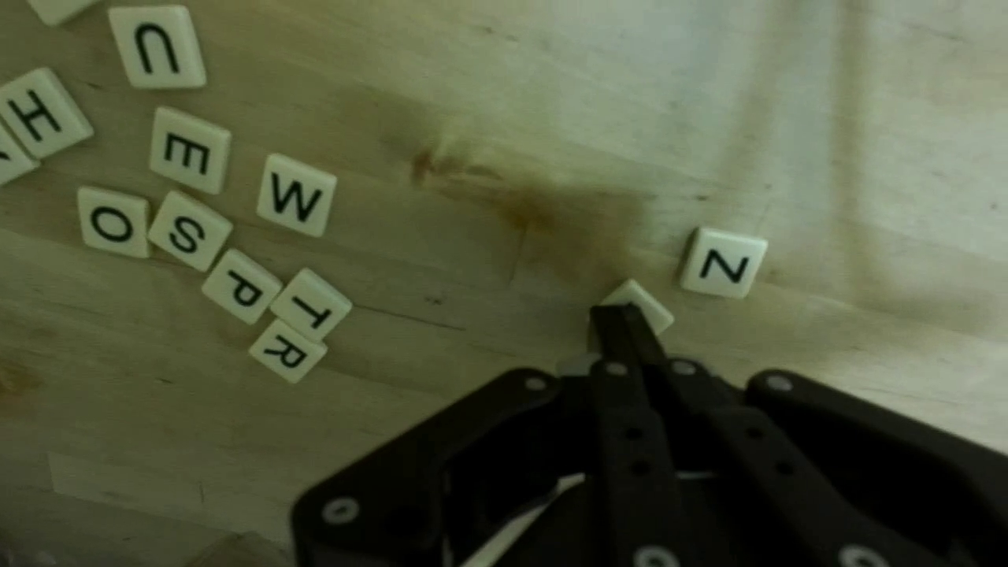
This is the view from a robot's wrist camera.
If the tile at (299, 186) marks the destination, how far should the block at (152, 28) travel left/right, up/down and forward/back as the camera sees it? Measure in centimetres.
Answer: right by 3.0; down by 3.5; forward by 1.6
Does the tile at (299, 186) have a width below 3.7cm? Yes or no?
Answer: yes
